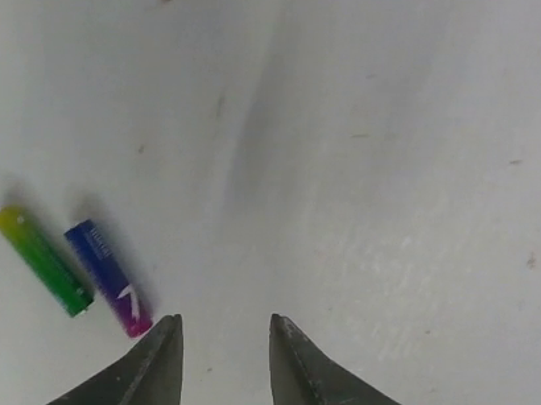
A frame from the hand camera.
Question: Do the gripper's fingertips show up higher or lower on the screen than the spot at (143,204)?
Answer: In the 2D image, the gripper's fingertips appear lower than the spot at (143,204).

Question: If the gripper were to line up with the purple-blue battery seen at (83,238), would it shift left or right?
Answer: Aligning the TCP with the purple-blue battery seen at (83,238) requires a shift to the left.

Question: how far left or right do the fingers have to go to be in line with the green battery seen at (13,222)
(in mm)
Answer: Lining my fingers up with the green battery seen at (13,222) takes a sideways move of 71 mm left.

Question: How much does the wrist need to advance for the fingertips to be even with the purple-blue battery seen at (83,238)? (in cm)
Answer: Counting only the direction the gripper points, the purple-blue battery seen at (83,238) is ahead of the jaw tips by 3.5 cm.

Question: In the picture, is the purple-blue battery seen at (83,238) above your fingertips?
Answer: Yes.

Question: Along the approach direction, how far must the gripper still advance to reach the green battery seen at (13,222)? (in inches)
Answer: Moving straight along its axis, the tool tip reaches the level of the green battery seen at (13,222) after 1.6 in.

